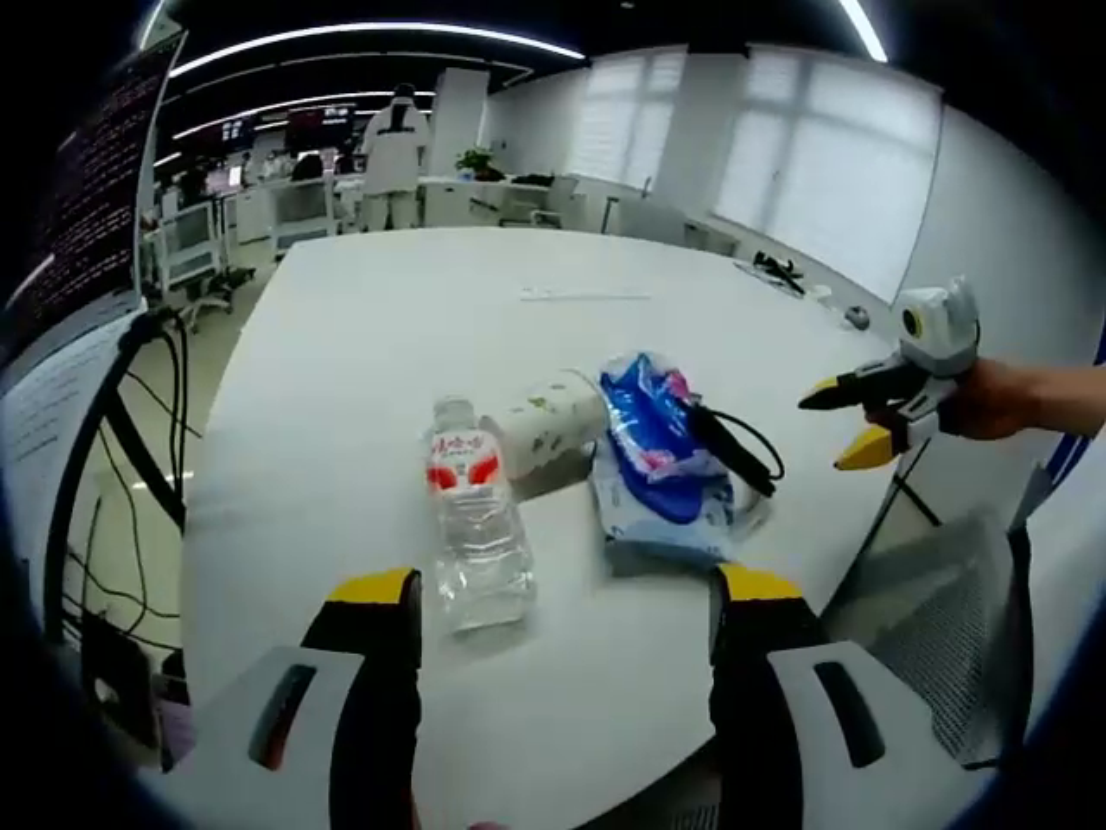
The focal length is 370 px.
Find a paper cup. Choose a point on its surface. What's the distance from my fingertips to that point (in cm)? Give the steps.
Where the fingertips would meet: at (557, 554), depth ≈ 12.4 cm
Paper cup: at (559, 415), depth ≈ 26.3 cm
Forward = object depth - fingertip depth = 26.3 - 12.4 = 13.9 cm
Right of the fingertips ≈ -0.2 cm
Down from the fingertips ≈ -4.8 cm
Straight-line distance = √(forward² + right² + down²) = √(13.9² + (-0.2)² + (-4.8)²) = 14.7 cm
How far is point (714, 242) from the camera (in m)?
2.276
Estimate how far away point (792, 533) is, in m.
0.281
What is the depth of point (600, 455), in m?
0.298
